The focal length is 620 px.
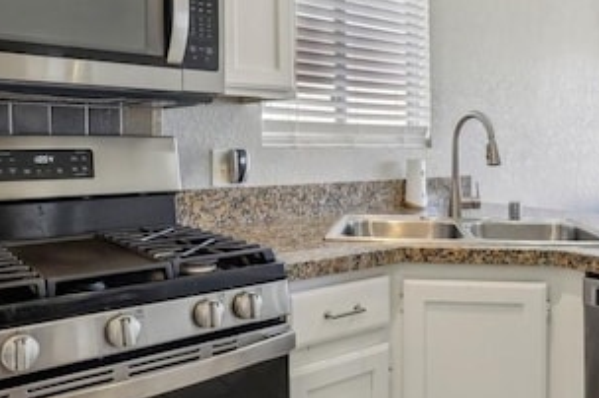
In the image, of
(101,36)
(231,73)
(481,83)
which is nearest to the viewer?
(101,36)

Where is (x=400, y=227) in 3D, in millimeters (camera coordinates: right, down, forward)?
(362, 96, 2231)

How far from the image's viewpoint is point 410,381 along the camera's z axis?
1756mm

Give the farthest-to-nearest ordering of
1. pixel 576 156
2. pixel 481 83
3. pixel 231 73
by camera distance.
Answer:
pixel 576 156 > pixel 481 83 > pixel 231 73

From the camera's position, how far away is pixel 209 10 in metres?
1.62

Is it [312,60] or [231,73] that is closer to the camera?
[231,73]

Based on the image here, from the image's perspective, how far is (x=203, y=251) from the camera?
1.42m

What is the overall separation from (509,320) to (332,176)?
971 millimetres

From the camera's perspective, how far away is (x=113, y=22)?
1.48 meters

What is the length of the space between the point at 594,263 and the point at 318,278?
690 mm

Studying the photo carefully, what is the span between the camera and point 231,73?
1.81 meters

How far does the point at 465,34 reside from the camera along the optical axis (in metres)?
2.94

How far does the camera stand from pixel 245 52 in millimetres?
1834

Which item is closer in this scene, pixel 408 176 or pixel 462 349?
pixel 462 349

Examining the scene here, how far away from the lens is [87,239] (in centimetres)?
167

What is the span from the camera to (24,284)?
1.11 m

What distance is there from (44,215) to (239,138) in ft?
2.37

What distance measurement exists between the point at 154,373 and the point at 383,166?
63.2 inches

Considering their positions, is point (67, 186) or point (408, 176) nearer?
point (67, 186)

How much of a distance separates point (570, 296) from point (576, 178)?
2263mm

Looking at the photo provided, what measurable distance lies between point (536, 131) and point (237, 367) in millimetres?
2596

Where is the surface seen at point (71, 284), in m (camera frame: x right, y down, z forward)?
(-0.42, 0.15, 1.17)

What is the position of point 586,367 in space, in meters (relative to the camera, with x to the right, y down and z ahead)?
(0.73, 0.42, 1.62)
